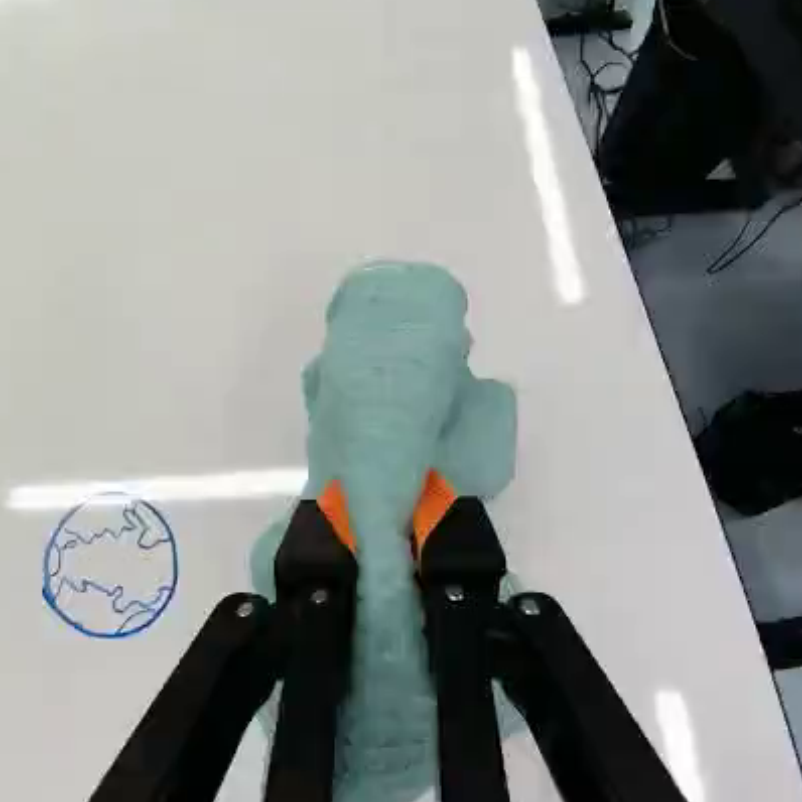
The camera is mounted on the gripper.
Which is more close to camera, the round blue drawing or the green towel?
The green towel.
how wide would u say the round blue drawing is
Approximately 8 centimetres.
